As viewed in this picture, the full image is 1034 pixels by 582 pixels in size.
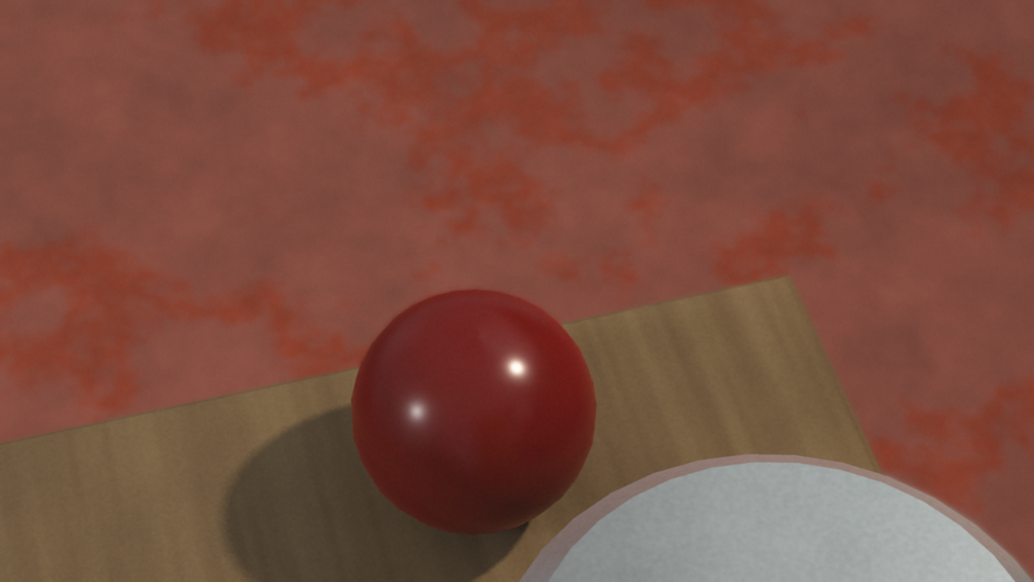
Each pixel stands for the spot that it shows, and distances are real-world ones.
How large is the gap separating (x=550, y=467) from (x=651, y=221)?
44.04 inches

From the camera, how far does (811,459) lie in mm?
261

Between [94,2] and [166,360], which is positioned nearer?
[166,360]

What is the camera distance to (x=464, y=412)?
0.365 m

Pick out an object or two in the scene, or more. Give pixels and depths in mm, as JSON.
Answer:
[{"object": "ball", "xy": [473, 411], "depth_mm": 365}]

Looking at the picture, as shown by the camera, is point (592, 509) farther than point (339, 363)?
No

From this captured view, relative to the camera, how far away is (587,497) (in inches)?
15.79

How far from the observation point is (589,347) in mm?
423

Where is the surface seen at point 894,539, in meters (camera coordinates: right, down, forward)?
(0.043, 0.028, 0.250)

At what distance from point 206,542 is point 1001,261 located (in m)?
1.135

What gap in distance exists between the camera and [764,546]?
0.250m

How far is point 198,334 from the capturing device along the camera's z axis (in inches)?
55.93

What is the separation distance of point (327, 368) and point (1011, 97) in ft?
1.732

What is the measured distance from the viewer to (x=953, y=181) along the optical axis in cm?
151.0

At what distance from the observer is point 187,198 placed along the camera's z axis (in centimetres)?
149.6

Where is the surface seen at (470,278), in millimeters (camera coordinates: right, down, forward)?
(-31, -8, 1452)
